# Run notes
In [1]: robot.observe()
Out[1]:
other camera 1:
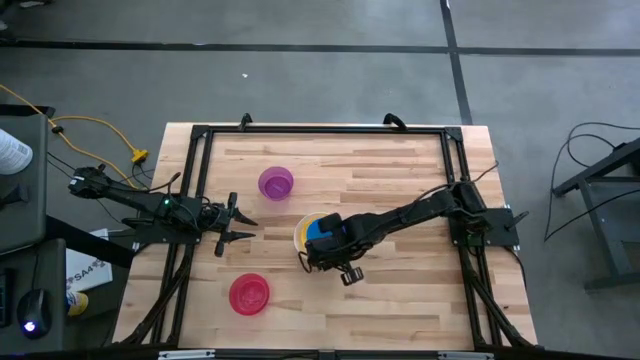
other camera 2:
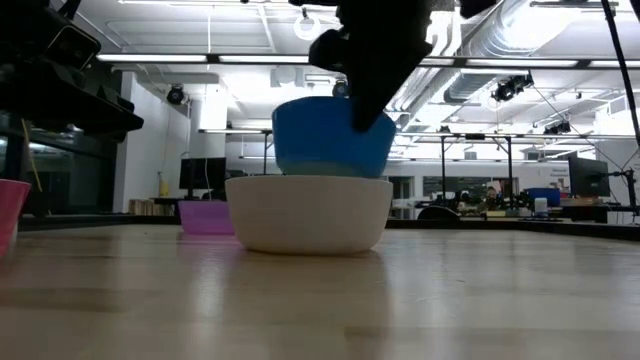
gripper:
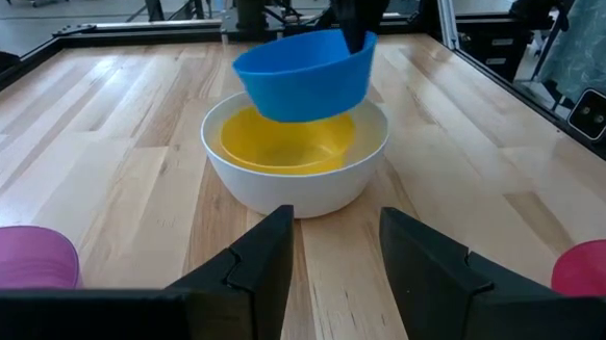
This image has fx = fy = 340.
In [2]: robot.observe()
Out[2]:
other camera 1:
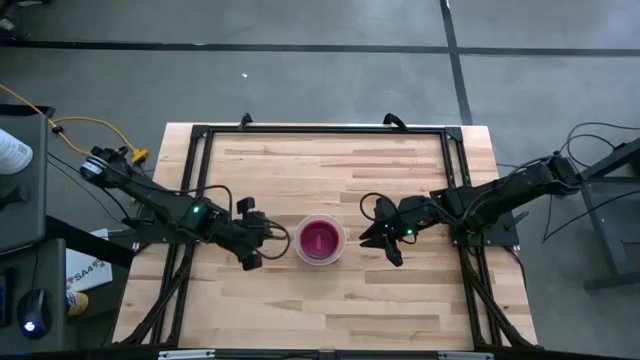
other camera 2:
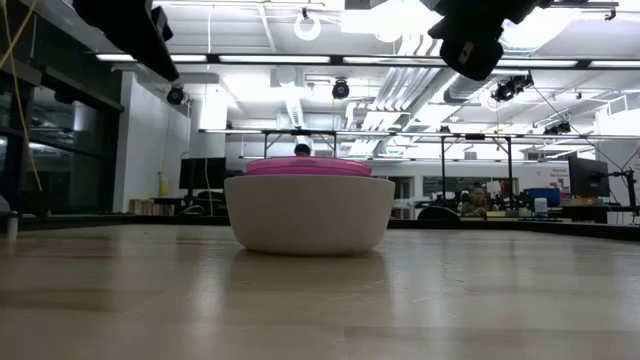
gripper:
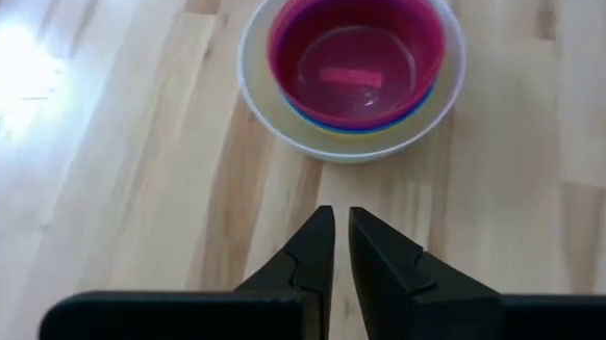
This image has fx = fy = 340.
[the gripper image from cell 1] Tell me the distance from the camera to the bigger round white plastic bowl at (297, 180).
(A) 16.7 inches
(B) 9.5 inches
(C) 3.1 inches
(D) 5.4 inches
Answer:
B
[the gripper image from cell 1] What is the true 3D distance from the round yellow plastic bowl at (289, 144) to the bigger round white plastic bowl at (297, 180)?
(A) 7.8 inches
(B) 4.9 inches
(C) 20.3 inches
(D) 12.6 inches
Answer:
B
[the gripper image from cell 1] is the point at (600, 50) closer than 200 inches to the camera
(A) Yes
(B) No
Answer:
A
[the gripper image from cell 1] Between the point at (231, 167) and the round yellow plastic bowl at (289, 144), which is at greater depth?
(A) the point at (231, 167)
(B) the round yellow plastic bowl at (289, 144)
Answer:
B
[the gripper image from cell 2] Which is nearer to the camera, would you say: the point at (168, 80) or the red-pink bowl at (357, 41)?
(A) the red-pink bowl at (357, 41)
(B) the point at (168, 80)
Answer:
A
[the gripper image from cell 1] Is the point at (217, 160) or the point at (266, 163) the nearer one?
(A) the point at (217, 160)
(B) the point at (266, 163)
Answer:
A
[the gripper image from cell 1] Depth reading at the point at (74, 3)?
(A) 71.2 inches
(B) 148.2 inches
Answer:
B
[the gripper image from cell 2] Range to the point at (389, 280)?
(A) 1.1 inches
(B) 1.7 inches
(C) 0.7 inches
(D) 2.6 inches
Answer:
D
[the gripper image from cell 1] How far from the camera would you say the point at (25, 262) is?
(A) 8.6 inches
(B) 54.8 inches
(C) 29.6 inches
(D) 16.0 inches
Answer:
A
